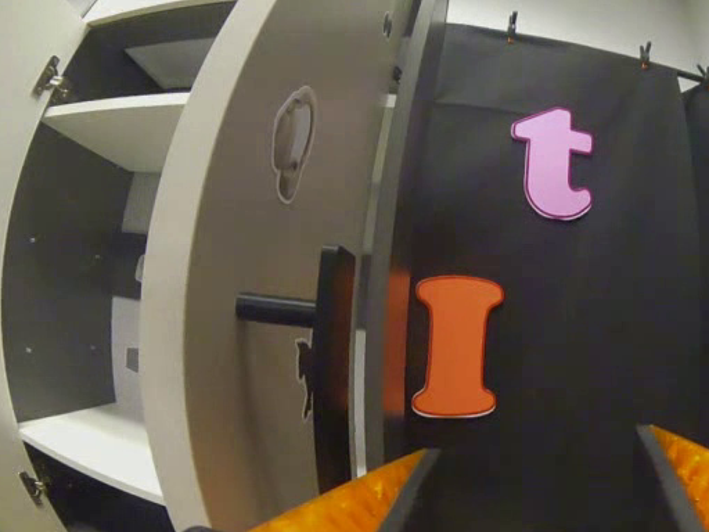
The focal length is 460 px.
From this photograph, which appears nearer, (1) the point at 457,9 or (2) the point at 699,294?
(2) the point at 699,294

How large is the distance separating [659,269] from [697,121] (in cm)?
47.1

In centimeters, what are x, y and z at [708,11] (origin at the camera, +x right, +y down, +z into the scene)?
(123.8, -116.8, 102.7)

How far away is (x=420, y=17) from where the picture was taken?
40.0 centimetres

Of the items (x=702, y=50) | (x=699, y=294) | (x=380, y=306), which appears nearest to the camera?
(x=380, y=306)

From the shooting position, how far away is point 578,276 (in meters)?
0.809

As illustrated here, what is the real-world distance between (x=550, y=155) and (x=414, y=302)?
1.509 feet

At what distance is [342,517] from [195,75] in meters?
0.768

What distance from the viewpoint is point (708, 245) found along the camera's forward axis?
2.391 feet

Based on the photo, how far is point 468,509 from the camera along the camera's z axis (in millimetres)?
797

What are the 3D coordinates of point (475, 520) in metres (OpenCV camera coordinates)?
(0.202, 0.625, 0.789)

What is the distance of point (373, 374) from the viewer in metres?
0.362

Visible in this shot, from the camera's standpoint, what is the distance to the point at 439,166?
898mm

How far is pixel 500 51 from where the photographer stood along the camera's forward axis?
0.919m

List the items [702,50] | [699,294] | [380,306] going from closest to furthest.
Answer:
[380,306], [699,294], [702,50]

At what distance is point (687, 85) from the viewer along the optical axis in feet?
2.768

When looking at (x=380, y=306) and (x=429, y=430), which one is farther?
(x=429, y=430)

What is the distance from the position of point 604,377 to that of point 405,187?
2.197 ft

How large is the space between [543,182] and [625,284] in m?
0.305

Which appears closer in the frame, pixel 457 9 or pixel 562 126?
pixel 562 126

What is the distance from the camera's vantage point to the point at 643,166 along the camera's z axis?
809mm

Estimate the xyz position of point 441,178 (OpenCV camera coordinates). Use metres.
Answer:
(0.175, -0.208, 0.895)

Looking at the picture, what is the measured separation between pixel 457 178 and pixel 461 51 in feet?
1.244
